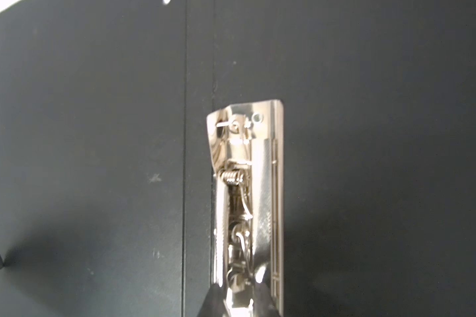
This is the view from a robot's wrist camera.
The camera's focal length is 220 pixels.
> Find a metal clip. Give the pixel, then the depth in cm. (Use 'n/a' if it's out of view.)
(249, 189), 10.0 cm
